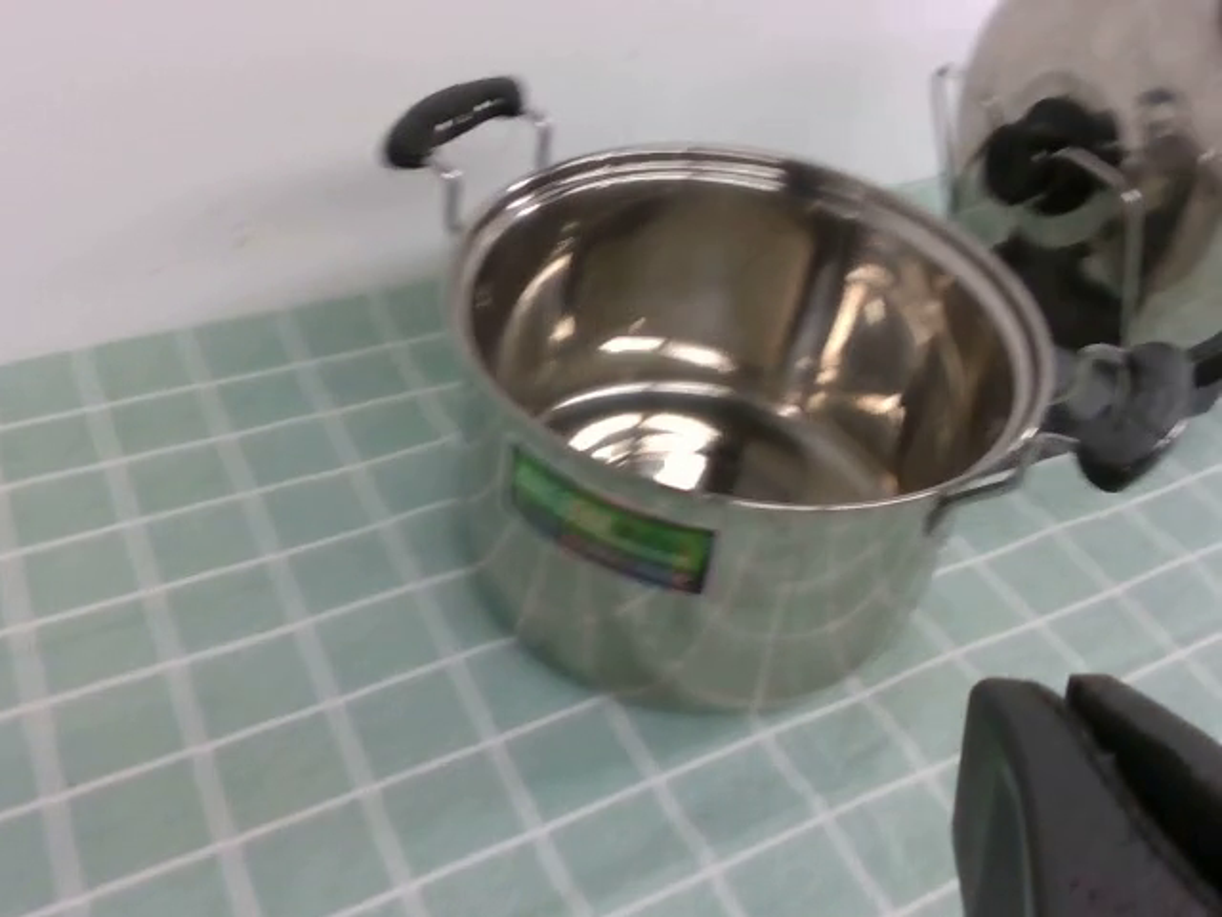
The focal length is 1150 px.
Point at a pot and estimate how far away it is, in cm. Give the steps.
Position in the image: (749, 371)
Edges: (619, 694), (769, 155)
Size in the image = √((769 - 619)² + (694 - 155)²) = 559 px
Physical size ≈ 25.4 cm
Distance = focal length · physical size / size in the image = 1150 · 25.4 / 559 = 52.3 cm
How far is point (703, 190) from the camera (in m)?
0.53
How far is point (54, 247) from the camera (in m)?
0.55
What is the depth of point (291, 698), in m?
0.46
